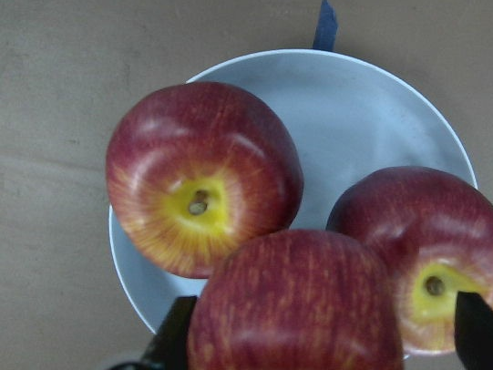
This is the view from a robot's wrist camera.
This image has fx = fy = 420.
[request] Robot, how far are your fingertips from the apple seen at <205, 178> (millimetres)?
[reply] 66 mm, roughly.
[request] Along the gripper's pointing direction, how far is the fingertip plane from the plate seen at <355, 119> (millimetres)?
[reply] The plate seen at <355, 119>: 55 mm.
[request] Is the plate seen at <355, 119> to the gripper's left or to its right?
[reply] Right!
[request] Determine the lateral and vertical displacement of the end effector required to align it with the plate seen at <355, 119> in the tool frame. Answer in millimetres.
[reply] Move 18 mm right and 69 mm up.
